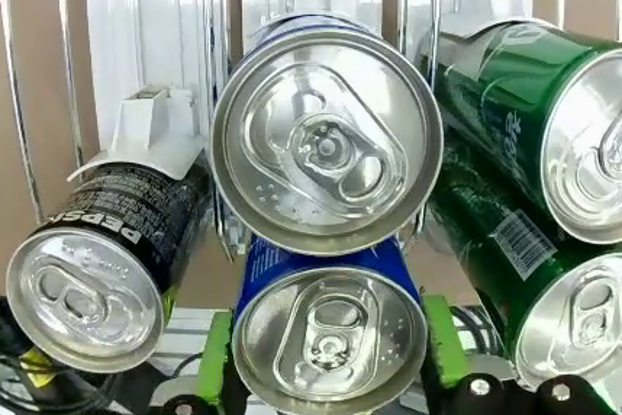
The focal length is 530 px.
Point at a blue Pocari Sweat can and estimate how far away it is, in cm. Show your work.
Location: (328, 328)
Edge pixels: (234, 327), (425, 329)
Size in pixels = √((425 − 234)² + (329 − 327)²) = 191 px
Real size ≈ 4.8 cm
Depth = focal length × real size / size in pixels = 530 × 4.8 / 191 = 13.3 cm
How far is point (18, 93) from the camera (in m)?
0.250
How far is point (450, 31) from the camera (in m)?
0.200
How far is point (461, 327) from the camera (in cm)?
46.6
